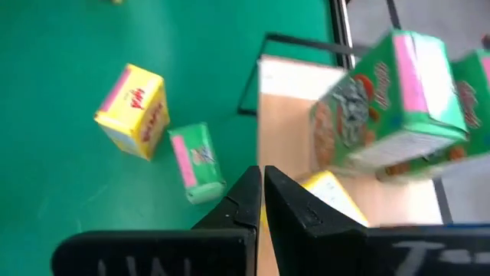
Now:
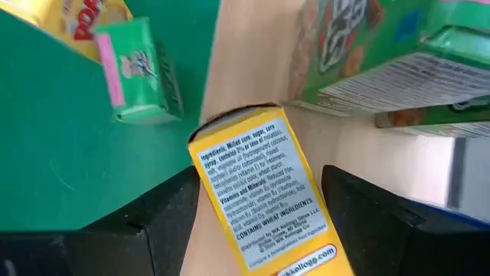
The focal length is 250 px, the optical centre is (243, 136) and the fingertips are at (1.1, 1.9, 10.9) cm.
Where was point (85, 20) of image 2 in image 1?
[150, 127]
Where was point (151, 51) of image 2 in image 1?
[210, 145]
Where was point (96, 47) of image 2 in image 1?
[150, 145]
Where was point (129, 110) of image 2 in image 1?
[199, 188]
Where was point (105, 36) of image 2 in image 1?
[178, 137]
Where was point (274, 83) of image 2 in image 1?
[304, 157]
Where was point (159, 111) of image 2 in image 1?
[221, 187]
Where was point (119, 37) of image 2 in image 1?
[189, 137]
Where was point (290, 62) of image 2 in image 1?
[313, 143]
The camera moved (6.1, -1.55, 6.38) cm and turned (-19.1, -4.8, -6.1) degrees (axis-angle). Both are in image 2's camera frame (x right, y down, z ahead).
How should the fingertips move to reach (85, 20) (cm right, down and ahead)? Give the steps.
Same point in image 1: (150, 127)
Lens distortion: small
Without the rotation = (150, 127) rotated by (19.1, 4.8, 6.1) degrees = (173, 31)
Shift in x = 173 − 85 = 88 px
Pixels from centre = 173 − 243 = -70 px
Depth = (focal length × move right − pixels from centre × move ahead) / shift = (250 × 6.1 − (-70) × 6.38) / 88 = (1525 − (-446.6)) / 88 = 1971.6 / 88 = 22.4 cm
Right of the camera ≈ -14.4 cm
Down from the camera ≈ -10.5 cm
From the fingertips = (right, down, depth) − fingertips = (-14.4, -10.5, 22.4) − (1.1, 1.9, 10.9) = (-15.5, -12.4, 11.5) cm
Between the fingers? no
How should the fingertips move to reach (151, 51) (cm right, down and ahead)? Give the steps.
Same point in image 1: (210, 145)
Lens distortion: small
Without the rotation = (210, 145) rotated by (19.1, 4.8, 6.1) degrees = (234, 57)
Shift in x = 234 − 151 = 83 px
Pixels from centre = 234 − 243 = -9 px
Depth = (focal length × move right − pixels from centre × move ahead) / shift = (250 × 6.1 − (-9) × 6.38) / 83 = (1525 − (-57.42)) / 83 = 1582.42 / 83 = 19.1 cm
Right of the camera = (x − centre x) × depth / focal length = (151 − 243) × 19.1 / 250 = -7.0 cm
Down from the camera = (y − centre y) × depth / focal length = (51 − 136) × 19.1 / 250 = -6.5 cm
From the fingertips = (right, down, depth) − fingertips = (-7.0, -6.5, 19.1) − (1.1, 1.9, 10.9) = (-8.1, -8.4, 8.2) cm
Between the fingers? no
